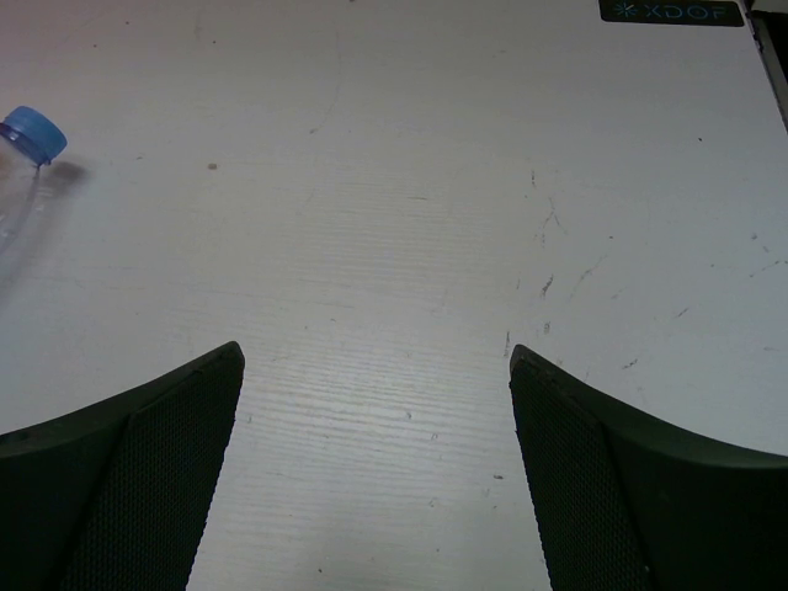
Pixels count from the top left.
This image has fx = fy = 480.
Input: Suppose the blue cap located at x=22, y=120 stays put and the small black label located at x=685, y=17 is blown toward it. Would the small black label located at x=685, y=17 drift to the right in the photo?
Output: no
Input: Starting at the small black label located at x=685, y=17 in the picture, which horizontal direction leads away from the blue cap located at x=22, y=120, left or right?
Output: right
